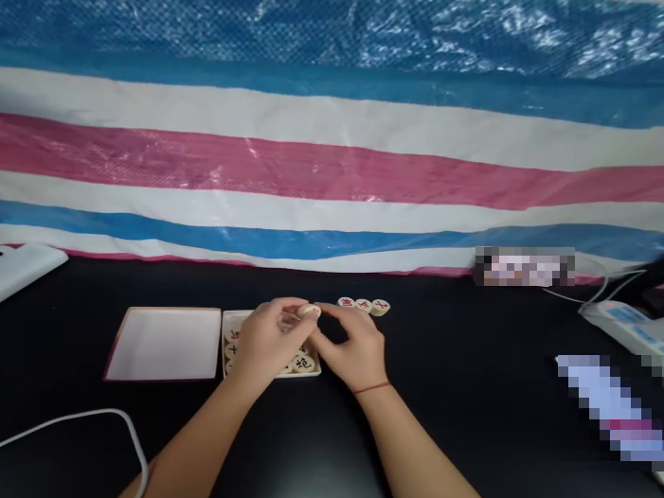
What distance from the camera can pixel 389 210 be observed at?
0.404 m

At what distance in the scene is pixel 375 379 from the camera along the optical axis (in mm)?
316

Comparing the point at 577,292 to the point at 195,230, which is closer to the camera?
the point at 195,230

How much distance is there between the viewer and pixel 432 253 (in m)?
0.573

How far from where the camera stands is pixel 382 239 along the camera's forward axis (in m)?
0.454

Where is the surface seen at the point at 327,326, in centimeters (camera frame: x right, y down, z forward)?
(-0.5, 11.8, 33.7)

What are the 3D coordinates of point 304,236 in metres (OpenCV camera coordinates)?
(-0.039, -0.020, 0.405)

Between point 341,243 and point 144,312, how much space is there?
0.986 ft

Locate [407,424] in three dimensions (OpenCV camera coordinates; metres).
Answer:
(0.075, 0.230, 0.290)

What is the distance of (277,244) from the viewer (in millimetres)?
407

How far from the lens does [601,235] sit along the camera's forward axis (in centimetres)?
58.9

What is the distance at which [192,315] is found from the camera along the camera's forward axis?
36.0 centimetres

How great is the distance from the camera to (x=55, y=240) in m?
0.385

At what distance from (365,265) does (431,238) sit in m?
0.109

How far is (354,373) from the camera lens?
310mm

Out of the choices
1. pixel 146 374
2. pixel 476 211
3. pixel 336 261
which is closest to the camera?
pixel 146 374

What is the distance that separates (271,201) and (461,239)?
313 mm

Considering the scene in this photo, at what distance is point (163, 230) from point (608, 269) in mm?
751

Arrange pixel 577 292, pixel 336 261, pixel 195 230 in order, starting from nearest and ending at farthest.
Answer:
pixel 195 230 < pixel 336 261 < pixel 577 292

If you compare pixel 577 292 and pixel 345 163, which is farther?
pixel 577 292

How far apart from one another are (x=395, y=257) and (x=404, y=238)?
0.083 metres

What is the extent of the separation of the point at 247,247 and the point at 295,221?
85 mm

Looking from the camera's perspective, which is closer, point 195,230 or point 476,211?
point 195,230
